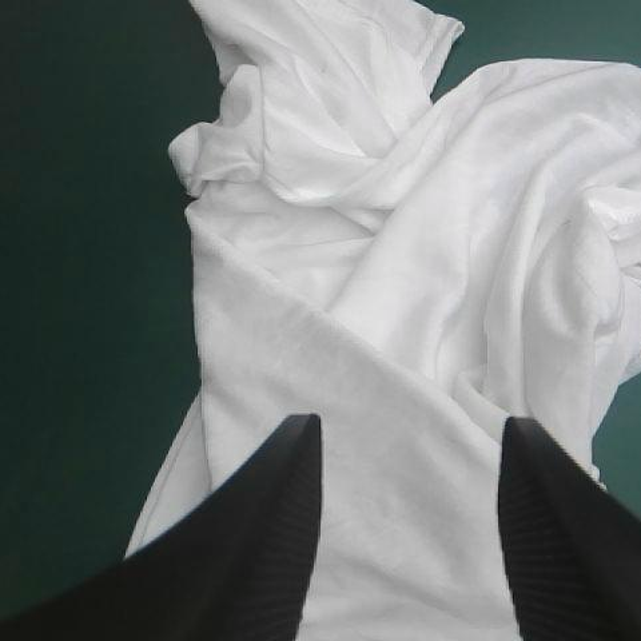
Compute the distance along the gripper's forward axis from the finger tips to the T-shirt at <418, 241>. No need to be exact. 204 millimeters ahead.
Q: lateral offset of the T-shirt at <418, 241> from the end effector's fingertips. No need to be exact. For the T-shirt at <418, 241>: 5 millimeters right.
